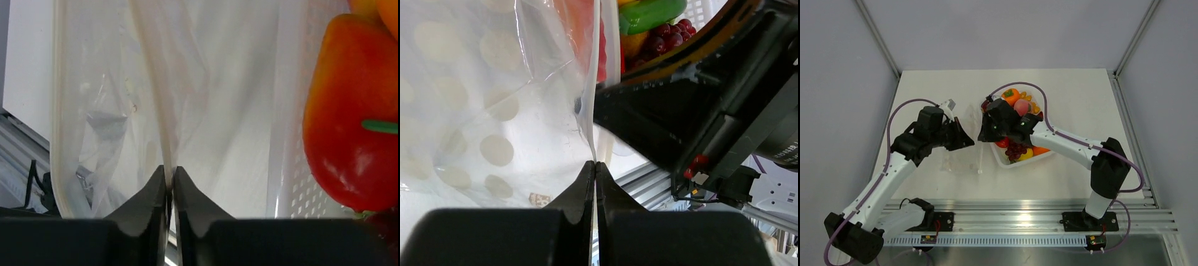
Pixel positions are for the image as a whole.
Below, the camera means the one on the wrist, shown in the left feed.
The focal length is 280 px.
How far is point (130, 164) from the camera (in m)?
0.385
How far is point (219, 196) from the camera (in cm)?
32.3
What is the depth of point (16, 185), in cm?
56.3
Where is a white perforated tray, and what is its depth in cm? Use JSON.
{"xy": [291, 104], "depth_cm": 17.0}
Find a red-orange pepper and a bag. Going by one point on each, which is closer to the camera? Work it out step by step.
Red-orange pepper: at (349, 120), depth ≈ 14.7 cm
Bag: at (107, 69), depth ≈ 37.2 cm
Comparison: 14.7 < 37.2
Closer: red-orange pepper
